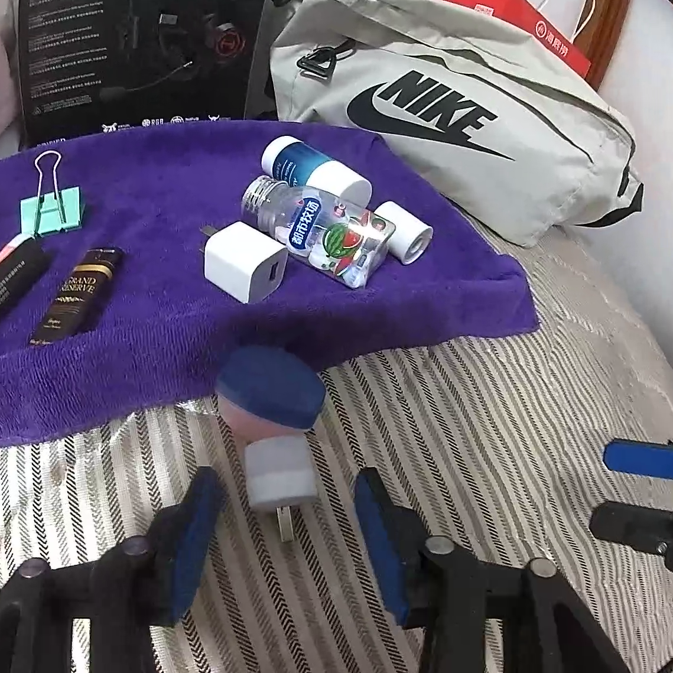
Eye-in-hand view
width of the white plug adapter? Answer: 22 millimetres
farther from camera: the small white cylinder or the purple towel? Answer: the small white cylinder
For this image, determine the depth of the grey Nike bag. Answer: 212 millimetres
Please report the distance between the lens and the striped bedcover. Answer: 156 millimetres
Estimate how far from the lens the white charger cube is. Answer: 147 millimetres
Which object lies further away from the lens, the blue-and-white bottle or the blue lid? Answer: the blue-and-white bottle
